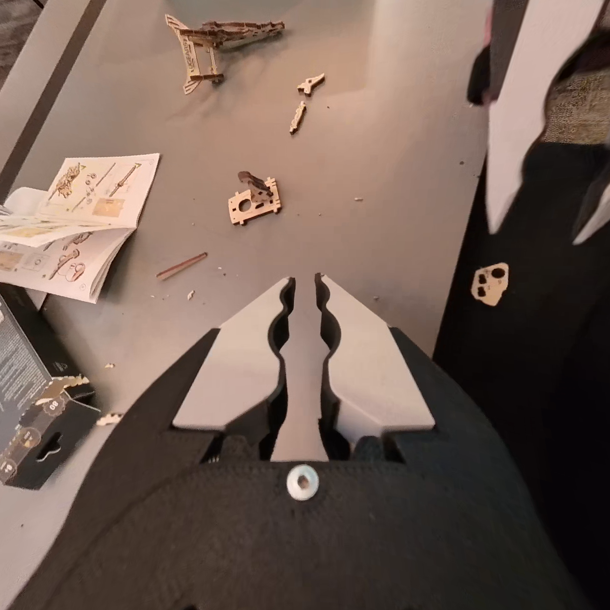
<question>Check whether the grey bench located at (380, 149) lies at a greater depth than the surface at (545, 241).</question>
<answer>Yes.</answer>
<question>How much farther than the surface at (549, 416) is the thin strip located at (297, 117) from the camera?</question>
<answer>93mm.</answer>
<question>I'm trying to tell which is farther from the camera, the surface at (334, 26) or the surface at (435, 224).</question>
<answer>The surface at (334, 26).</answer>
<question>What's the depth of the surface at (537, 206) in this frame?</question>
<answer>164mm.</answer>
